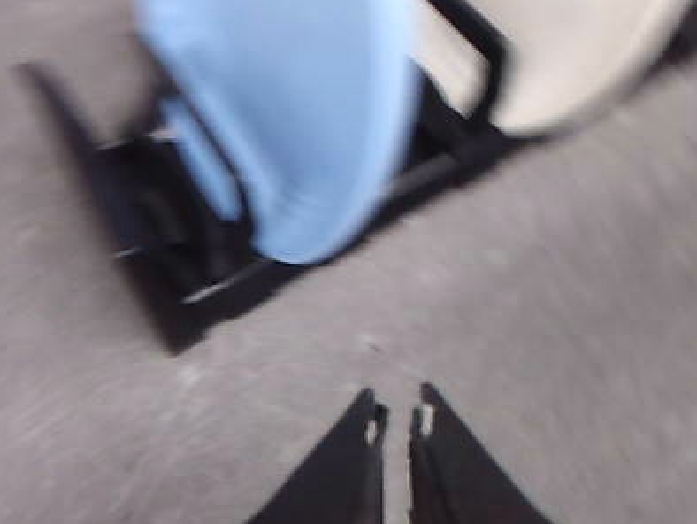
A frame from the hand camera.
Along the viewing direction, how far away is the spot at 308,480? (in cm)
Roughly 9.8 cm.
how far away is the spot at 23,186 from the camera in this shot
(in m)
It's 0.426 m away.
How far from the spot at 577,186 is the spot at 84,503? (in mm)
Approximately 263 mm.
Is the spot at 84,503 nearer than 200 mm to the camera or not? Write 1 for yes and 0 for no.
0
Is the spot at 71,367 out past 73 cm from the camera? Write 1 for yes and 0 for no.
0
